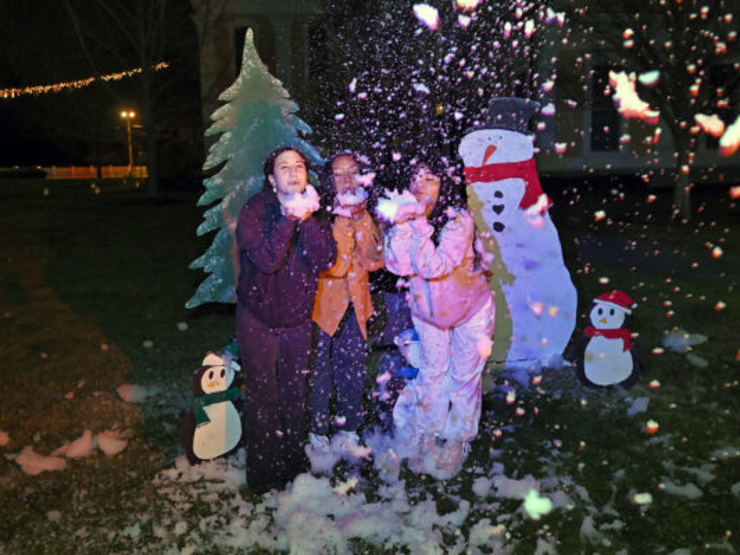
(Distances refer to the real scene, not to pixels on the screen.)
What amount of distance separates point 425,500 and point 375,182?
3.07 meters

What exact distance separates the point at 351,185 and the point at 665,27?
10.4 metres

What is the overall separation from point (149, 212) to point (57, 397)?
1378 centimetres

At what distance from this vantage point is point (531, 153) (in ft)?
16.0

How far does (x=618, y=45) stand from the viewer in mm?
12898

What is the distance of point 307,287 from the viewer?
3.42m

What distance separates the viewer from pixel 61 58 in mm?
28066

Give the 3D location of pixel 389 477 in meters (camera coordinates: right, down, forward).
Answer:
(0.10, 1.09, 3.73)

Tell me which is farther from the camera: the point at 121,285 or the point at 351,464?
the point at 121,285

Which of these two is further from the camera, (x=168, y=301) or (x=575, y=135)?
(x=575, y=135)

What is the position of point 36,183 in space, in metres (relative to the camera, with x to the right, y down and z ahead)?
(-17.38, -4.89, 35.61)

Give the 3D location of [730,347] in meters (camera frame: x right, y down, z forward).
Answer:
(3.07, 0.60, 5.94)

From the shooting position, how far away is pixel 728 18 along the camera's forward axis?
11471 millimetres

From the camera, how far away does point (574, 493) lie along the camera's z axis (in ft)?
12.0

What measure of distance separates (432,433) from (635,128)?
20530mm

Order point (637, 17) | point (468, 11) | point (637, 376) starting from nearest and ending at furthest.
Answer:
point (637, 376), point (468, 11), point (637, 17)

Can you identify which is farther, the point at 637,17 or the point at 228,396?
the point at 637,17

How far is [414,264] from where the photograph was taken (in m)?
3.51

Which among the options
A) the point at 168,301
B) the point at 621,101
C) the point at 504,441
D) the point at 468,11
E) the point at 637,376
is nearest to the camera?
the point at 504,441

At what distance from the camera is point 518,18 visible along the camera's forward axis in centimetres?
711

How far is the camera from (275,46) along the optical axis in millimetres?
20632

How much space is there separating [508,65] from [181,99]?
2382cm

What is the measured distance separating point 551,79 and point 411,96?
1125cm
